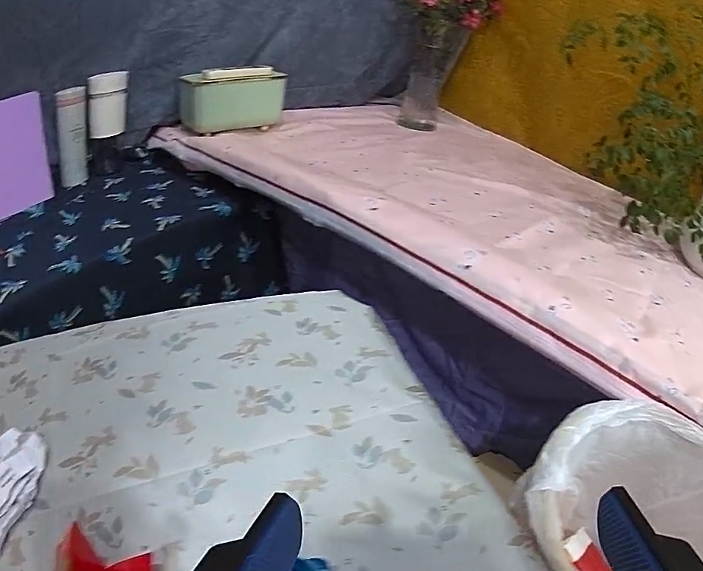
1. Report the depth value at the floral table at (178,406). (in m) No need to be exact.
0.34 meters
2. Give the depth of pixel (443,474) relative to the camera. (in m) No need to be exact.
0.31 meters
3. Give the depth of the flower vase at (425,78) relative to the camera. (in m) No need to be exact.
1.06 meters
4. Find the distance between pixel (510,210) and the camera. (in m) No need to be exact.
0.69 meters
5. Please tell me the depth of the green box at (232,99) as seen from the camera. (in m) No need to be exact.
0.82 meters
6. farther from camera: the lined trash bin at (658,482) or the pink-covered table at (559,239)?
The pink-covered table
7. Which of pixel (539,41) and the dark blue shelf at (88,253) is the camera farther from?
Pixel (539,41)
